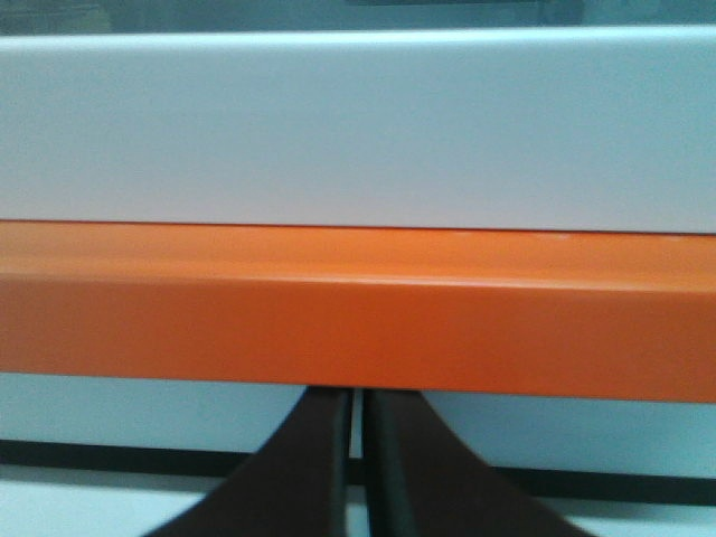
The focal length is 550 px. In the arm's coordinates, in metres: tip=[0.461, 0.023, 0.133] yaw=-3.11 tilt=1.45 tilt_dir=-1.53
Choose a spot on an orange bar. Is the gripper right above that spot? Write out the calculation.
Orange bar: pixel (358, 326)
Spot straight below the gripper: (363, 390)
Gap right in the image ~ -0.002 m
Gap up in the image ~ -0.019 m, after correcting for the viewing angle (in raw pixels, the point is above the landing spot)
Image right, in the arm's axes = (cos(yaw), sin(yaw)) = (cos(-3.11), sin(-3.11)) = (-1.000, -0.032)
Image up, in the arm's axes = (-sin(yaw), cos(yaw)) = (0.032, -1.000)
Move = gap right * image right + gap up * image up = -0.002 * (-1.000, -0.032) + (-0.019) * (0.032, -1.000) = (0.001, 0.019) m
Goal = tip + move = (0.461, 0.023) + (0.001, 0.019) = (0.462, 0.042) m
Distance to move = sqrt(0.001**2 + 0.019**2) = 0.019 m
Lined up (within 0.02 m)? 0.019 < 0.02, so yes
